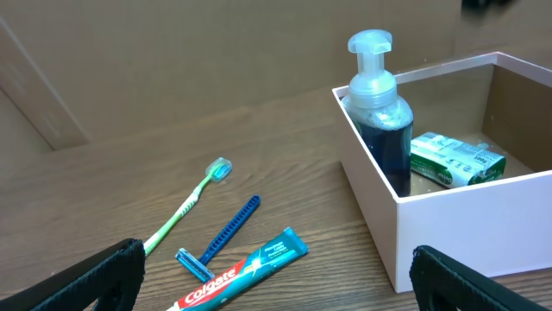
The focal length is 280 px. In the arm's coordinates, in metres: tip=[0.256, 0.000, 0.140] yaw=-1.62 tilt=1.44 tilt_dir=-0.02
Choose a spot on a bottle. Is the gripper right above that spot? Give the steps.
Bottle: pixel (378, 109)
Spot straight below the gripper: below the image
Error right in the image ≈ 0.083 m
Error up in the image ≈ 0.167 m
Image right, in the arm's axes = (cos(yaw), sin(yaw)) = (cos(-1.62), sin(-1.62)) = (-0.049, -0.999)
Image up, in the arm's axes = (-sin(yaw), cos(yaw)) = (0.999, -0.049)
Move = error right × image right + error up × image up = 0.083 × (-0.049, -0.999) + 0.167 × (0.999, -0.049) = (0.163, -0.091) m
New position = tip + move = (0.256, 0.000) + (0.163, -0.091) = (0.419, -0.091) m
Distance to move = √(0.163² + (-0.091)²) = 0.187 m
Lined up (within 0.02 m)? 0.187 ≥ 0.02, so no
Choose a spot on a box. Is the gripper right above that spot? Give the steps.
Box: pixel (478, 98)
Spot straight below the gripper: below the image
Error right in the image ≈ 0.224 m
Error up in the image ≈ 0.251 m
Image right, in the arm's axes = (cos(yaw), sin(yaw)) = (cos(-1.62), sin(-1.62)) = (-0.049, -0.999)
Image up, in the arm's axes = (-sin(yaw), cos(yaw)) = (0.999, -0.049)
Move = error right × image right + error up × image up = 0.224 × (-0.049, -0.999) + 0.251 × (0.999, -0.049) = (0.240, -0.236) m
New position = tip + move = (0.256, 0.000) + (0.240, -0.236) = (0.496, -0.236) m
Distance to move = √(0.240² + (-0.236)²) = 0.337 m
Lined up (within 0.02 m)? 0.337 ≥ 0.02, so no
